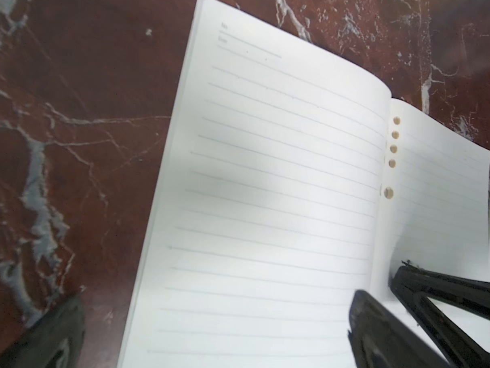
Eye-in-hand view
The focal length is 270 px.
Identify whether the notebook located at (x=315, y=184) is left or right of the gripper in the image.
(A) left (B) right
-> B
How much farther forward along the approach axis is the notebook located at (x=315, y=184) than the fingertips?
(A) 7 cm (B) 4 cm (C) 2 cm
-> A
